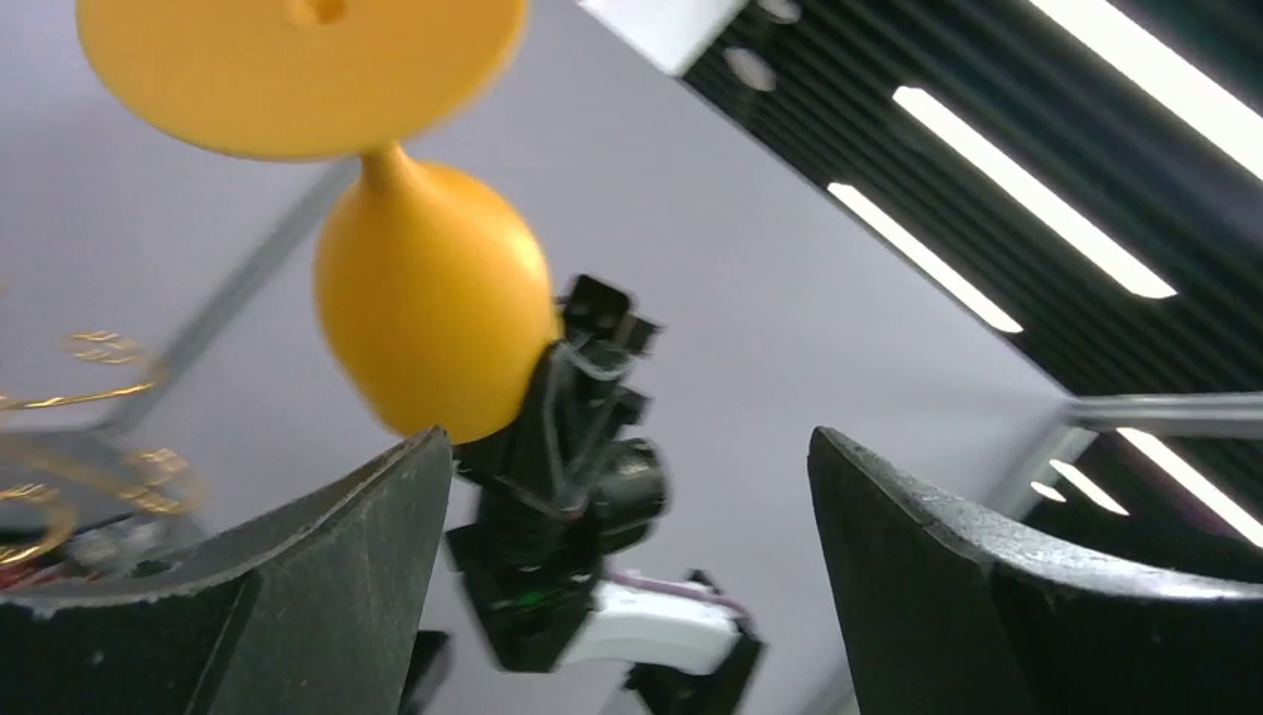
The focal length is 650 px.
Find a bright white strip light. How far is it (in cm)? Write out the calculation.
Location: (1019, 185)
Opposite edges: (900, 88), (1161, 298)
Size in the image = sqrt((1161 - 900)**2 + (298 - 88)**2) = 335 px
Physical size ~ 120.7 cm
Depth = focal length * physical size / size in the image = 650 * 120.7 / 335 = 234.2 cm
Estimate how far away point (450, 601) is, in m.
0.905
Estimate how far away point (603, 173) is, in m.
0.948
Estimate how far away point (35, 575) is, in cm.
58.2
